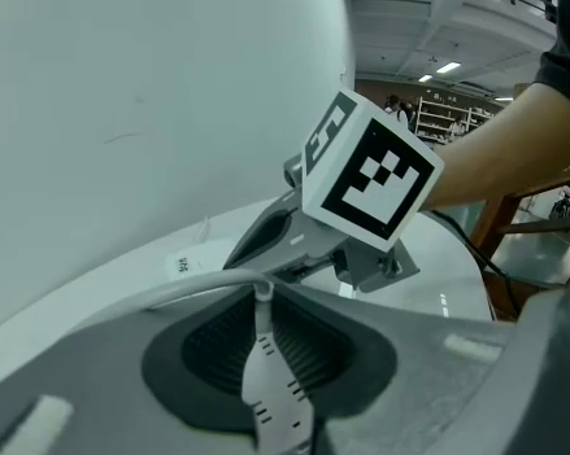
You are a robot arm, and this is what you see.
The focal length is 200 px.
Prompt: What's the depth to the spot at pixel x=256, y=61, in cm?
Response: about 39.0 centimeters

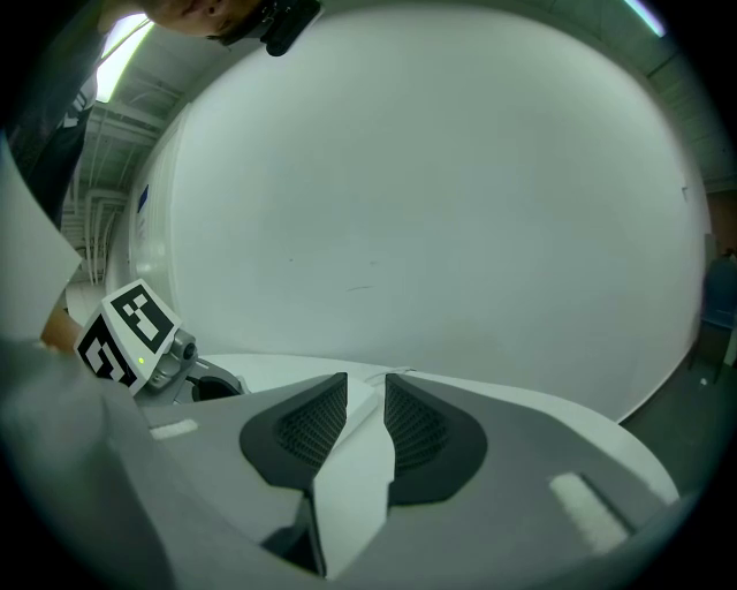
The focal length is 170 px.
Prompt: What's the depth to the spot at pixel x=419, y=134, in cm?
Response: about 29.3 centimeters

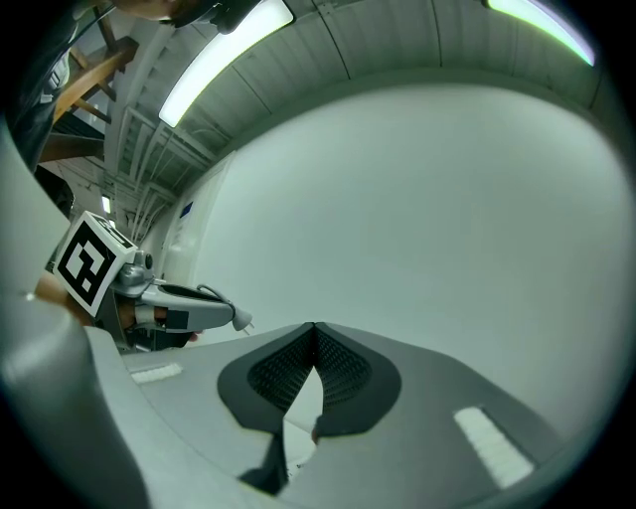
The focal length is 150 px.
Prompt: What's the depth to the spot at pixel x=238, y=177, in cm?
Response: about 74.9 centimeters

